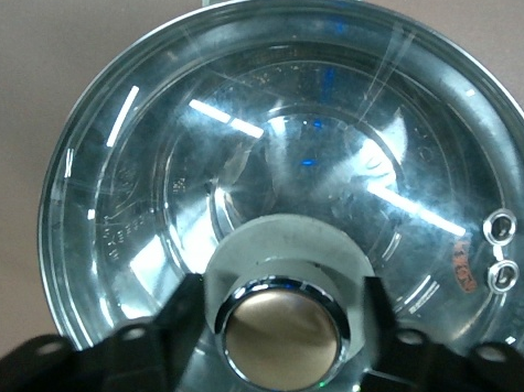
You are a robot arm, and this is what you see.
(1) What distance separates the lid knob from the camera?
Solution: 5.6 inches
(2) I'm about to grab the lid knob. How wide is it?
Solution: 1.5 inches
